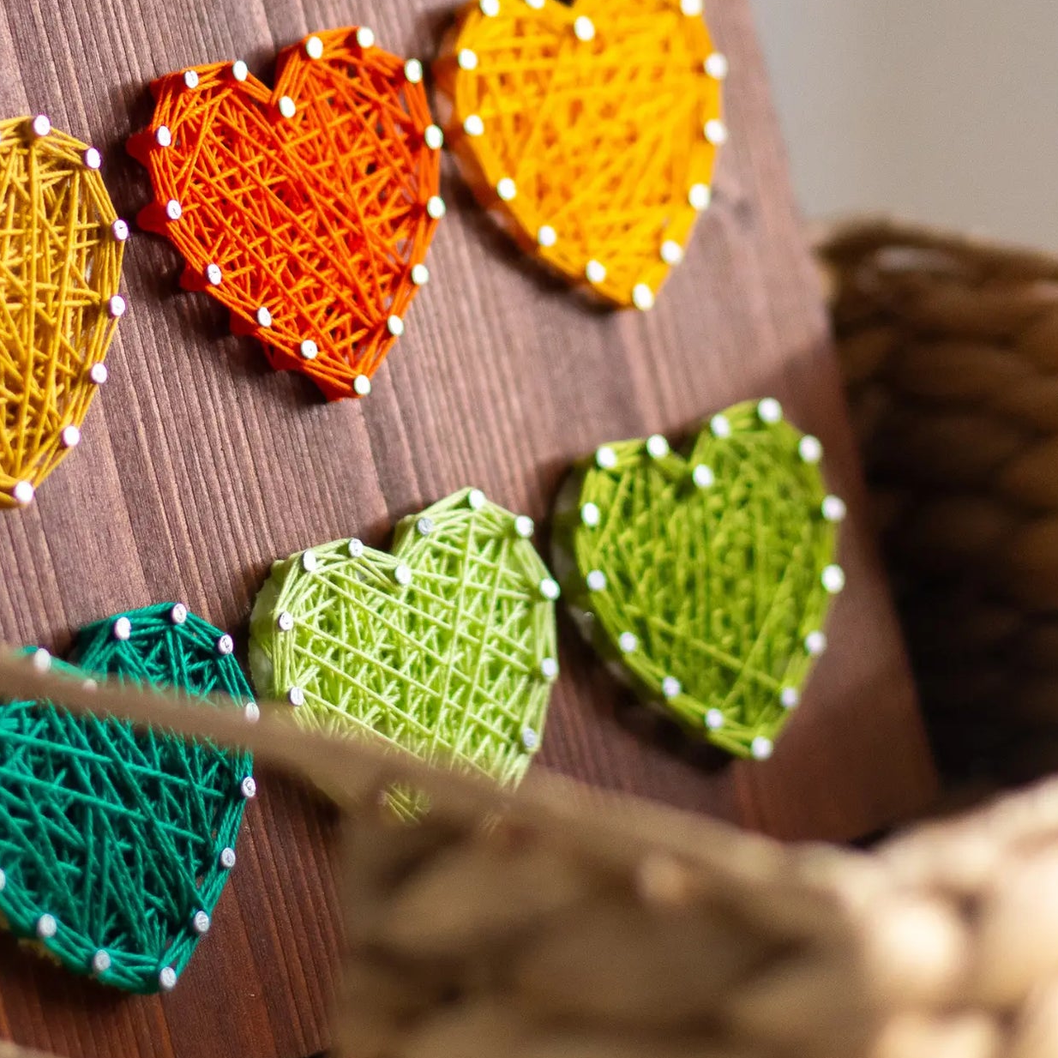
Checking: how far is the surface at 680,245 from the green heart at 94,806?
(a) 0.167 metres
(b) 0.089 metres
a
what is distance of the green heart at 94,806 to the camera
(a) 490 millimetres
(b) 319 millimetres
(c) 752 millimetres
a
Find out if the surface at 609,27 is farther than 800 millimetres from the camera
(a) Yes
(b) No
b
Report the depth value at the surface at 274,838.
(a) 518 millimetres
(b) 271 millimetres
a
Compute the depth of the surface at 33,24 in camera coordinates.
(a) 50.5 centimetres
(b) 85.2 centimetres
a
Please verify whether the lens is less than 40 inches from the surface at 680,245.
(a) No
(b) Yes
b
